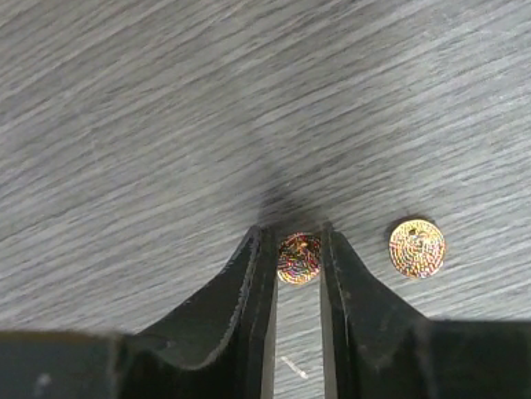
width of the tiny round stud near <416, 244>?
1.5 centimetres.
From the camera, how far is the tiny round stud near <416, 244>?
14.4 centimetres.
